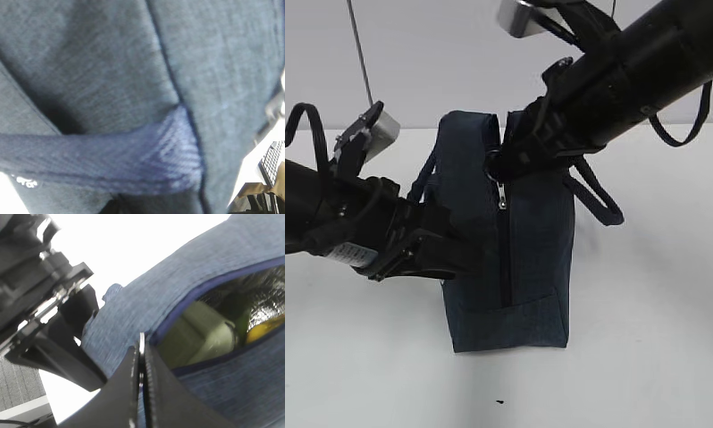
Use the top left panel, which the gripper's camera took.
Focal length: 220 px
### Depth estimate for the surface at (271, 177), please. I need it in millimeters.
645 mm.

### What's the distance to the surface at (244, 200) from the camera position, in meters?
1.001 m.

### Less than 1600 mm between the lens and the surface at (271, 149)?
Yes.

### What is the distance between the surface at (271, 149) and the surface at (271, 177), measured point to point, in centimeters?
8.0 cm.

